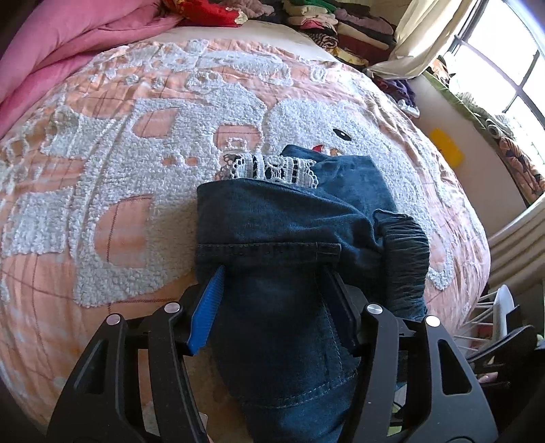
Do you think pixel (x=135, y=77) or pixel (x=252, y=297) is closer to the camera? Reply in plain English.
Between pixel (x=135, y=77) and pixel (x=252, y=297), the one that comes first in depth is pixel (x=252, y=297).
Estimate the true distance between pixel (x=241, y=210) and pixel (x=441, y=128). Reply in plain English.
The distance of pixel (x=241, y=210) from pixel (x=441, y=128) is about 181.8 centimetres.
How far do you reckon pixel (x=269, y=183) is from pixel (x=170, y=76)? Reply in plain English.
Pixel (x=170, y=76) lies at a distance from pixel (x=269, y=183) of about 26.3 centimetres.
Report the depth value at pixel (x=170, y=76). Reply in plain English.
The distance between the lens and pixel (x=170, y=76) is 23.2 centimetres.
